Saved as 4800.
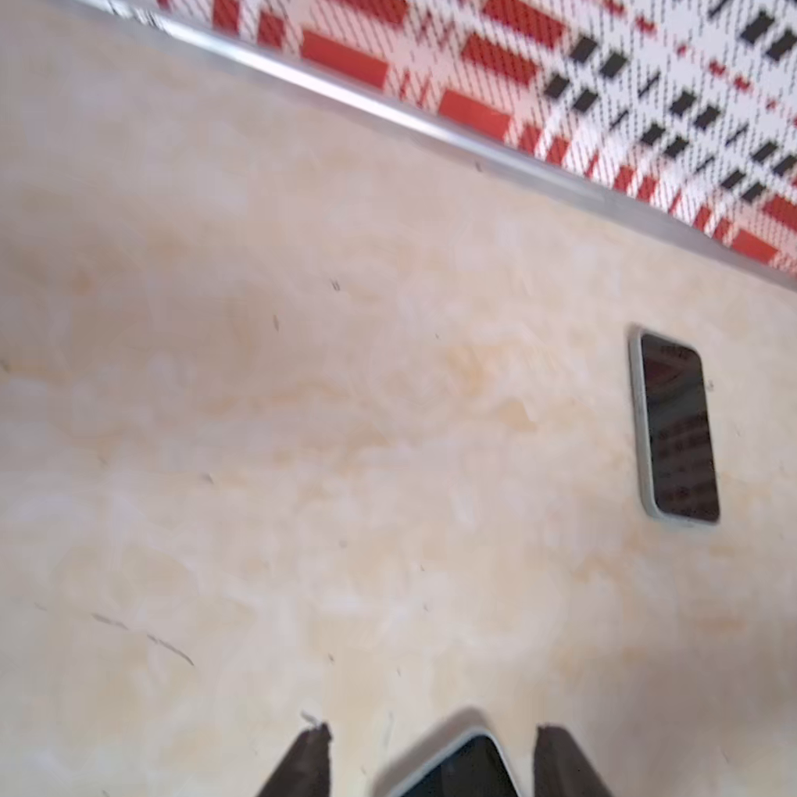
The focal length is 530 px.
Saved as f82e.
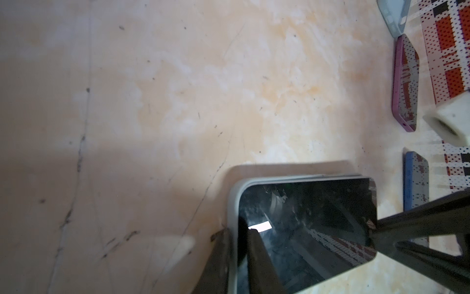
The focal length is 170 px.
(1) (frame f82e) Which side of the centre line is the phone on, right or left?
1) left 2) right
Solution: 2) right
